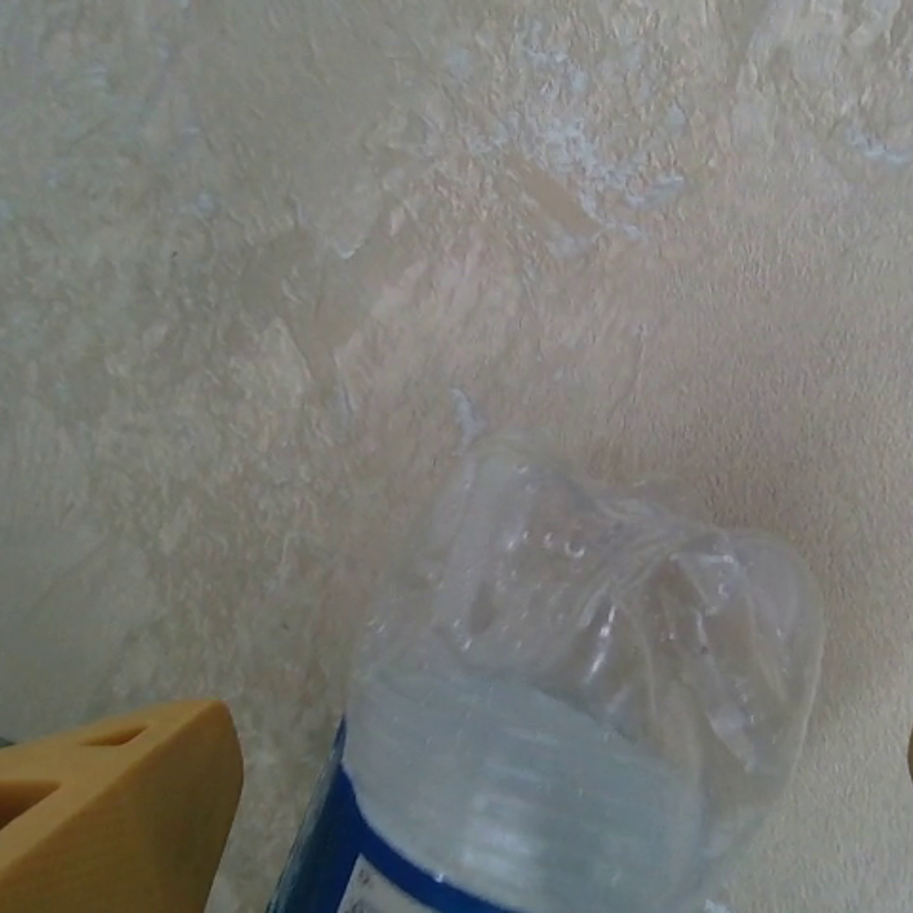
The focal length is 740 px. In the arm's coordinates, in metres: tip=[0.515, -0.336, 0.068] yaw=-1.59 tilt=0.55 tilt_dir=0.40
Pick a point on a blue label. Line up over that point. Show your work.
Blue label: pixel (383, 874)
Where the gripper would land: (567, 722)
Gap right in the image ≈ -0.019 m
Gap up in the image ≈ -0.014 m
Image right, in the arm's axes = (cos(yaw), sin(yaw)) = (cos(-1.59), sin(-1.59)) = (-0.019, -1.000)
Image up, in the arm's axes = (-sin(yaw), cos(yaw)) = (1.000, -0.019)
Move = gap right × image right + gap up × image up = -0.019 × (-0.019, -1.000) + (-0.014) × (1.000, -0.019) = (-0.014, 0.019) m
New position = tip + move = (0.515, -0.336) + (-0.014, 0.019) = (0.501, -0.317) m
Distance to move = √((-0.014)² + 0.019²) = 0.024 m
Already lined up (within 0.02 m)? 0.024 ≥ 0.02, so no
